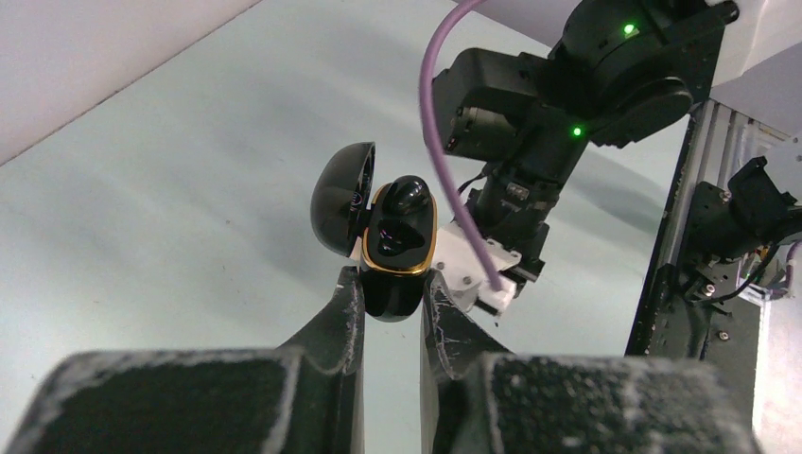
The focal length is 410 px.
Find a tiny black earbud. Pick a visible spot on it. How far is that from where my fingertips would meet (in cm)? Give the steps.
Where the fingertips would meet: pixel (399, 279), depth: about 14.9 cm
Tiny black earbud: pixel (408, 198), depth: about 12.1 cm
Ahead = object depth - fingertip depth = 12.1 - 14.9 = -2.8 cm
Right of the fingertips: about 0.3 cm
Down from the fingertips: about -2.8 cm
Straight-line distance = sqrt(ahead^2 + right^2 + down^2) = sqrt((-2.8)^2 + 0.3^2 + (-2.8)^2) = 4.0 cm
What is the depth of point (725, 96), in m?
0.686
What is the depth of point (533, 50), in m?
0.703
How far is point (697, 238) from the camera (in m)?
0.525
